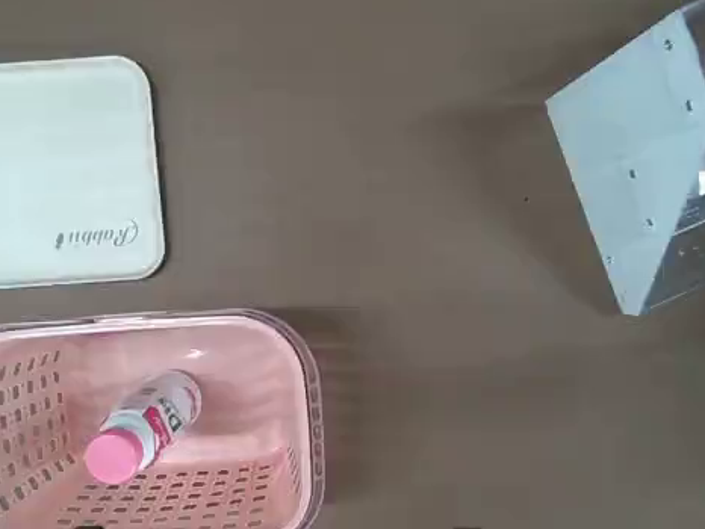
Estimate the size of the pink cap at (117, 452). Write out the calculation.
Physical span ≈ 4.1 cm
Endpoints: (94, 476), (135, 436)
Apparent span = sqrt((135 - 94)^2 + (476 - 436)^2) = 57 px
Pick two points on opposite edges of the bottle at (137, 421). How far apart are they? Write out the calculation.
Physical span ≈ 5.1 cm
Endpoints: (120, 404), (164, 448)
Apparent span = sqrt((164 - 120)^2 + (448 - 404)^2) = 62 px
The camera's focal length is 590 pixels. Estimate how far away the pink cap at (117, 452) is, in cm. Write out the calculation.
Depth = focal length * physical span / apparent span = 590 * 4.1 / 57 = 42.4 cm
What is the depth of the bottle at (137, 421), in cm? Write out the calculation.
Depth = focal length * physical span / apparent span = 590 * 5.1 / 62 = 48.5 cm
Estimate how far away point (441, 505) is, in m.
0.65
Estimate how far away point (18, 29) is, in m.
0.58
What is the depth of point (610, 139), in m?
0.51
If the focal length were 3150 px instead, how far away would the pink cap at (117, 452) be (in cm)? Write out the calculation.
Depth = focal length * physical span / apparent span = 3150 * 4.1 / 57 = 226.6 cm
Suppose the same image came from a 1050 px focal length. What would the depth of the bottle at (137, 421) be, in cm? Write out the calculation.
Depth = focal length * physical span / apparent span = 1050 * 5.1 / 62 = 86.4 cm
